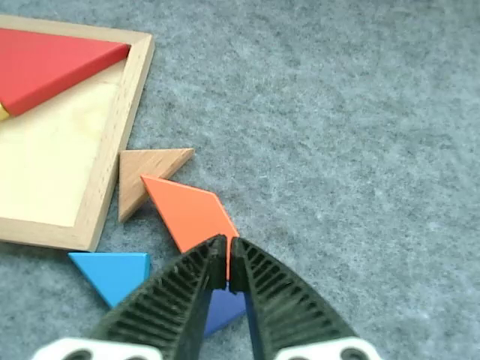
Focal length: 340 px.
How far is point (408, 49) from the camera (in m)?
0.207
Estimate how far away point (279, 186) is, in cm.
17.0
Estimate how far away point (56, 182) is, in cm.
16.2
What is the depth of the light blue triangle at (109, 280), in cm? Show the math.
True span ≈ 2.1 cm
Edge pixels: (109, 253), (109, 305)
Span in pixels = 305 - 253 = 52 px
Distance = focal length · true span / span in pixels = 340 · 2.1 / 52 = 13.7 cm
